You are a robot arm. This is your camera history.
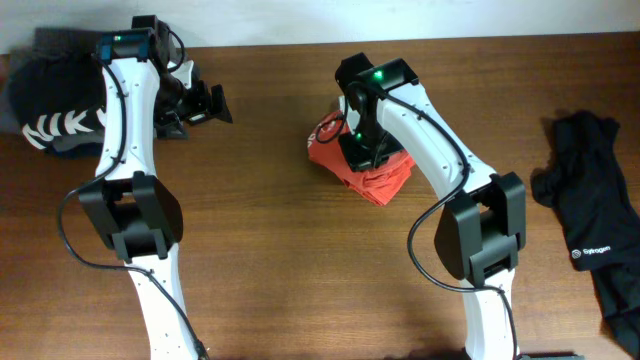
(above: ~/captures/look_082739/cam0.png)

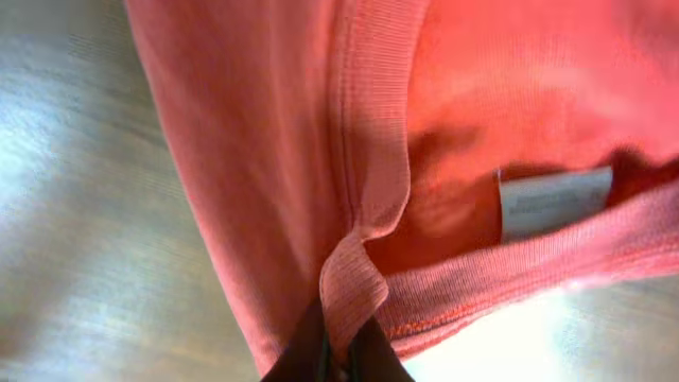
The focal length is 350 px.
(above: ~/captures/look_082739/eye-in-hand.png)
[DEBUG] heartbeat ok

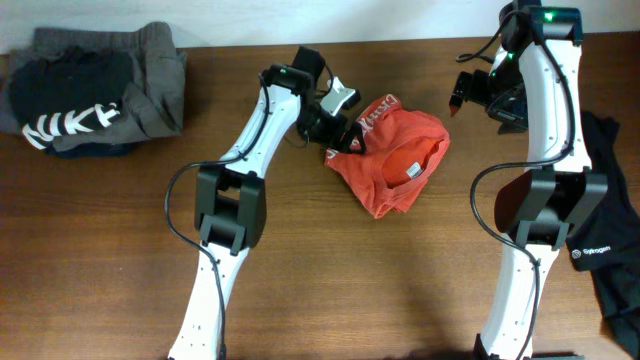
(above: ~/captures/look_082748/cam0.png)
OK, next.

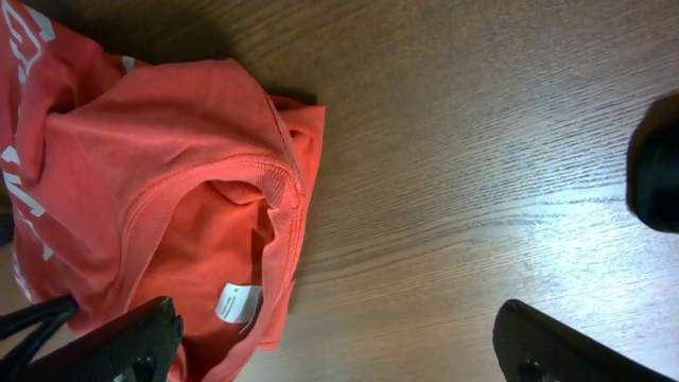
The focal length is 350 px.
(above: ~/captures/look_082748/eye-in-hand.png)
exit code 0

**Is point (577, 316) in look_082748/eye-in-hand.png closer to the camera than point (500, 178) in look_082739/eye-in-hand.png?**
No.

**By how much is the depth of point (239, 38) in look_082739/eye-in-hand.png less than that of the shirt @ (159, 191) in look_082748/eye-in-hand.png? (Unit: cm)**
2.5 centimetres.

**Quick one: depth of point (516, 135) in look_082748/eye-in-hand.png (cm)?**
Around 21.2 centimetres.

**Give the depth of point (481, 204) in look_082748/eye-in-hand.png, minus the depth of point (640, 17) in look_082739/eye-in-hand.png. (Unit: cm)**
9.6 centimetres.

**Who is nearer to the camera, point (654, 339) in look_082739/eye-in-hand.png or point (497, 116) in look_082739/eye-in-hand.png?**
Point (497, 116) in look_082739/eye-in-hand.png.

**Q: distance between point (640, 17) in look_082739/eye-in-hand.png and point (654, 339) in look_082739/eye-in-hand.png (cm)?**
Around 21.0 centimetres.

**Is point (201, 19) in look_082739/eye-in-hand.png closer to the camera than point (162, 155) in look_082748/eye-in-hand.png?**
Yes.

